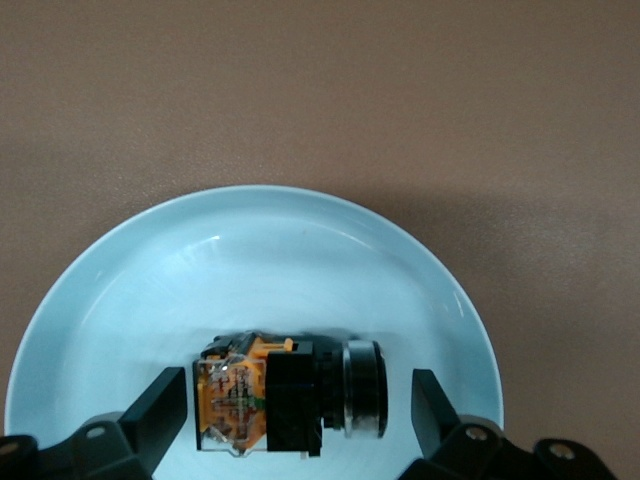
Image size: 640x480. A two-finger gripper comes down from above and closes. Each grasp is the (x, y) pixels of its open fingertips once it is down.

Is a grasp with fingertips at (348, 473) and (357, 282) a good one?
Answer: Yes

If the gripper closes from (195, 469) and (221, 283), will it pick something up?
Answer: Yes

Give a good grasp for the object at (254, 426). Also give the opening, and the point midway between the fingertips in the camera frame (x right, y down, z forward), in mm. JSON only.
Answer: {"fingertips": [[291, 311], [297, 454]], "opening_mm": 59, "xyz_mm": [-11, 55, 151]}

